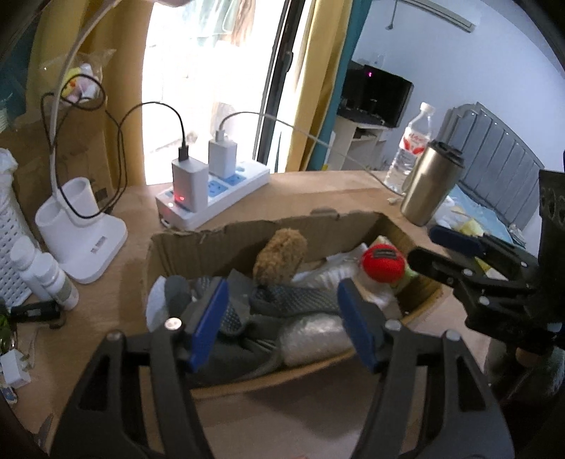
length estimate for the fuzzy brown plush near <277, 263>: 5.3 centimeters.
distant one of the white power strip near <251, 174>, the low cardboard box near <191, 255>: The white power strip.
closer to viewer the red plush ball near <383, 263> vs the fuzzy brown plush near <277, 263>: The fuzzy brown plush.
